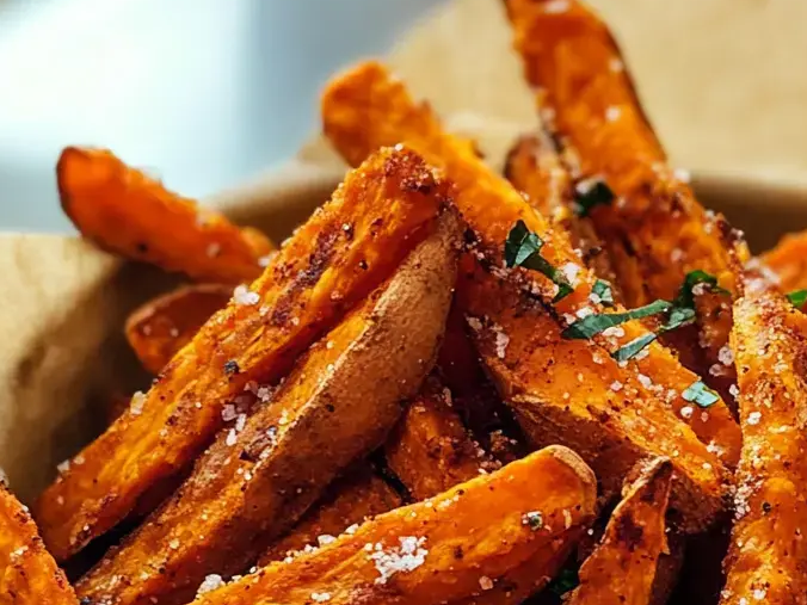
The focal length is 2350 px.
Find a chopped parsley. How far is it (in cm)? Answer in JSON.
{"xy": [531, 257], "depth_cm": 33.1}
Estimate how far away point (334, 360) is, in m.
0.322
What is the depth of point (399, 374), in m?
0.323
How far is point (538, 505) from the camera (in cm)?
30.3
